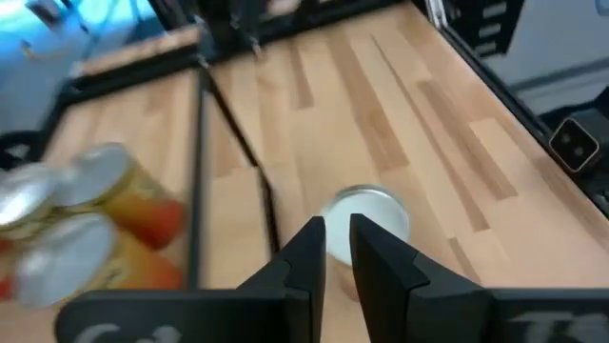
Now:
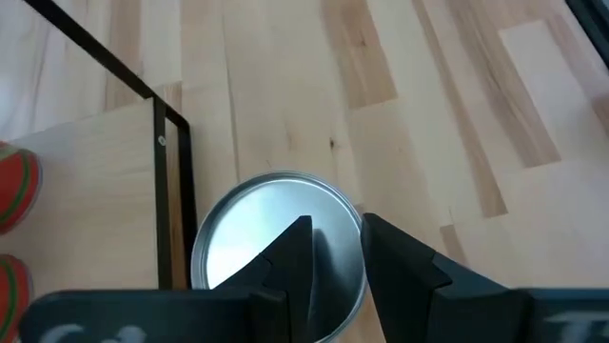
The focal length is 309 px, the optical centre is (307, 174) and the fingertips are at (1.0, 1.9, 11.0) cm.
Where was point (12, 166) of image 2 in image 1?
[168, 208]
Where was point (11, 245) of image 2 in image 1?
[166, 257]
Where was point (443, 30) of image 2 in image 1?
[434, 125]
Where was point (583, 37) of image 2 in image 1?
[520, 126]
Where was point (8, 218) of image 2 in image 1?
[164, 239]
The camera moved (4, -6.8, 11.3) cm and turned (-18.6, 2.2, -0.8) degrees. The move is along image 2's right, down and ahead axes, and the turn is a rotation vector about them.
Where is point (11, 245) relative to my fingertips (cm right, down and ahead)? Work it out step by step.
In image 1: (166, 257)
Lens distortion: small
Without the rotation = (166, 257) rotated by (18.6, -2.2, 0.8) degrees = (156, 153)
Disparity in x = 156 - 11 = 145 px
Pixels from centre = 156 - 307 = -151 px
Depth = (focal length * move right - pixels from centre * move ahead) / disparity = (309 * 4 - (-151) * 11.3) / 145 = (1236 - (-1706.3)) / 145 = 2942.3 / 145 = 20.3 cm
Right of the camera: about -19.7 cm
Down from the camera: about 4.7 cm
Offset = (right, down, depth) - fingertips = (-19.7, 4.7, 20.3) - (1.0, 1.9, 11.0) = (-20.7, 2.8, 9.3) cm
Would the fingertips close on that exact spot? no
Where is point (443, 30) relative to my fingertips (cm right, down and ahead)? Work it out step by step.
In image 1: (434, 125)
Lens distortion: small, but the point shifts too little to triangulate reliably
Estimated depth: about 24.1 cm
Right of the camera: about 10.7 cm
Down from the camera: about -11.4 cm
Offset = (right, down, depth) - fingertips = (10.7, -11.4, 24.1) - (1.0, 1.9, 11.0) = (9.7, -13.3, 13.1) cm
Would the fingertips close on that exact spot? no
